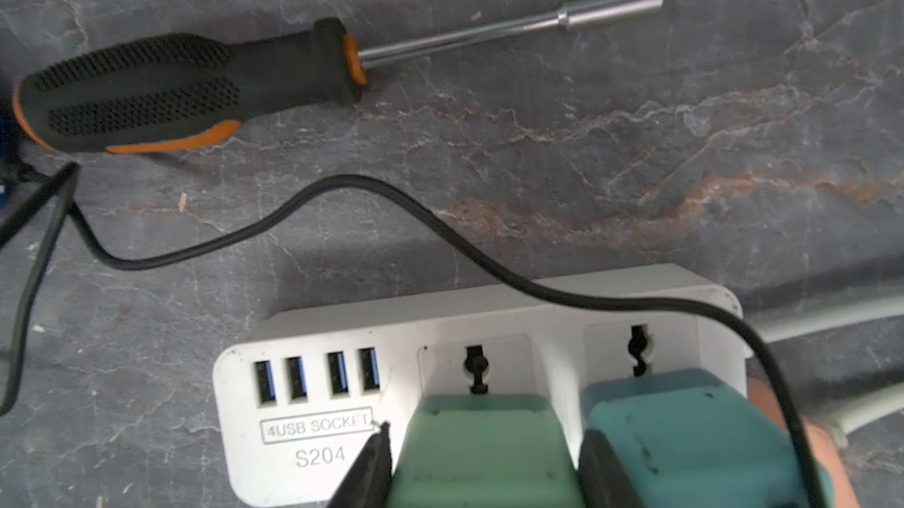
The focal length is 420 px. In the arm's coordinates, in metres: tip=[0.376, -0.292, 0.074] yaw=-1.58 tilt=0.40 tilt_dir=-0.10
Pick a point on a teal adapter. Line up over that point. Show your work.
Teal adapter: pixel (484, 485)
Where the gripper would land: (484, 465)
Offset right in the picture: about 0.000 m
Offset up in the picture: about 0.006 m (as if seen from straight overhead; perspective puts the point's pixel below the landing spot)
Picture right, in the arm's axes = (cos(yaw), sin(yaw)) = (cos(-1.58), sin(-1.58)) = (-0.009, -1.000)
Picture up, in the arm's axes = (-sin(yaw), cos(yaw)) = (1.000, -0.009)
Move = offset right * picture right + offset up * picture up = 0.000 * (-0.009, -1.000) + 0.006 * (1.000, -0.009) = (0.006, 0.000) m
Target = tip + move = (0.376, -0.292) + (0.006, 0.000) = (0.382, -0.292) m
Length of the move = sqrt(0.006^2 + 0.000^2) = 0.006 m
Lined up to begin with (within 0.02 m)? 0.006 < 0.02, so yes
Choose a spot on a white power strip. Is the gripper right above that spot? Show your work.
White power strip: pixel (334, 371)
Where the gripper would land: (484, 465)
Offset right in the picture: about -0.043 m
Offset up in the picture: about 0.008 m
Picture right, in the arm's axes = (cos(yaw), sin(yaw)) = (cos(-1.58), sin(-1.58)) = (-0.009, -1.000)
Picture up, in the arm's axes = (-sin(yaw), cos(yaw)) = (1.000, -0.009)
Move = offset right * picture right + offset up * picture up = -0.043 * (-0.009, -1.000) + 0.008 * (1.000, -0.009) = (0.008, 0.043) m
Target = tip + move = (0.376, -0.292) + (0.008, 0.043) = (0.384, -0.249) m
Length of the move = sqrt(0.008^2 + 0.043^2) = 0.044 m
Lined up (within 0.02 m)? 0.044 >= 0.02, so no
